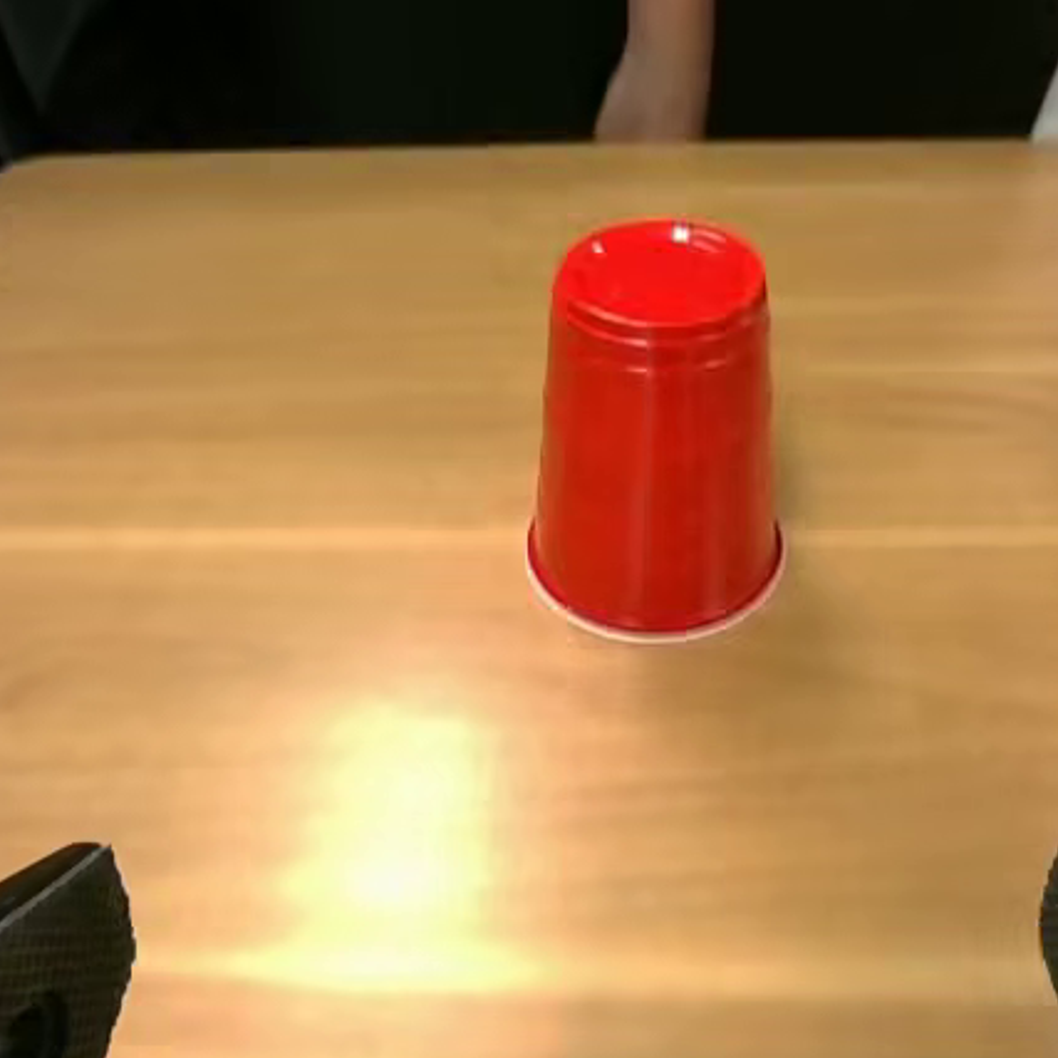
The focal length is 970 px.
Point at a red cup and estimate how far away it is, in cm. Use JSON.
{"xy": [652, 533], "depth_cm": 30.8}
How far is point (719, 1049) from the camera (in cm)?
24.1
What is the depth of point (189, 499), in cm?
38.9
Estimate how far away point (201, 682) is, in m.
0.326
